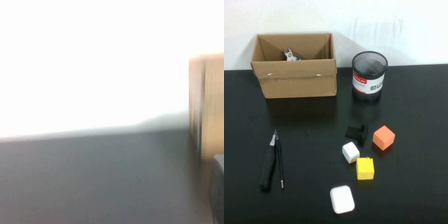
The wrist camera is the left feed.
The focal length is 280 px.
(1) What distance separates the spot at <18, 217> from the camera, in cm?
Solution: 42.9 cm.
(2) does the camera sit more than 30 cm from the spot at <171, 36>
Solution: Yes.
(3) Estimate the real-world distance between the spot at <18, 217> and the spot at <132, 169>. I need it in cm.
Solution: 19.6 cm.
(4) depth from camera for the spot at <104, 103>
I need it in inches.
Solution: 24.9 in.
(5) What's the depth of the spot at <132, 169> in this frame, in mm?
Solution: 499 mm.
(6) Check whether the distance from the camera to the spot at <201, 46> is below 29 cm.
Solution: No.
